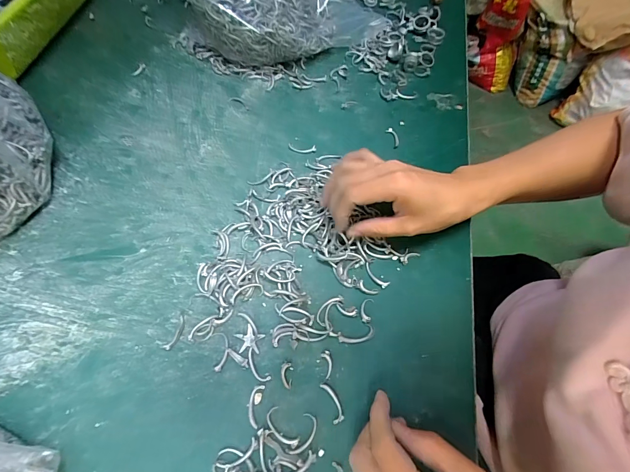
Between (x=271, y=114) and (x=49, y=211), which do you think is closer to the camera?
(x=49, y=211)

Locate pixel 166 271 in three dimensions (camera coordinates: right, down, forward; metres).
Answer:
(-0.138, 0.033, 0.303)

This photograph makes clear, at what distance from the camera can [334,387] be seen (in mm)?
261

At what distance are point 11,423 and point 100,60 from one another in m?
0.438

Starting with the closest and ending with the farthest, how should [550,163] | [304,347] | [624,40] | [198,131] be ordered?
1. [304,347]
2. [550,163]
3. [198,131]
4. [624,40]

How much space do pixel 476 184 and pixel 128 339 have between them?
323 millimetres

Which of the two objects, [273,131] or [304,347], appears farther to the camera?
[273,131]

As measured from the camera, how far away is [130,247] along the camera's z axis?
1.027ft

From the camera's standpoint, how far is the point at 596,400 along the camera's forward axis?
19.1 cm

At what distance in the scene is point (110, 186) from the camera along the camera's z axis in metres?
0.346

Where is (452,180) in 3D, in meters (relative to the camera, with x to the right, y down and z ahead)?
(0.118, -0.048, 0.280)

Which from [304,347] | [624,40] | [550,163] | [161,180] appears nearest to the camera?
[304,347]

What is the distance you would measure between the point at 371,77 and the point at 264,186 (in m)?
0.236

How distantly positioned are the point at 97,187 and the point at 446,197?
0.346 metres

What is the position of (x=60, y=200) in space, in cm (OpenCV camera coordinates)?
(-26.0, -3.6, 33.4)

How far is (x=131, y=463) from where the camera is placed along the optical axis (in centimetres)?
23.2

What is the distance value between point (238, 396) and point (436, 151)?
33.2cm

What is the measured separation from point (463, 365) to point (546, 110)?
1.822 meters

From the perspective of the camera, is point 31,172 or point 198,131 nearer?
point 31,172

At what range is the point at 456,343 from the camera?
0.281 meters

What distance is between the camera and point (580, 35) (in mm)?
1384

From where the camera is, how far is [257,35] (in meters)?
0.399

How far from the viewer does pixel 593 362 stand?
193mm
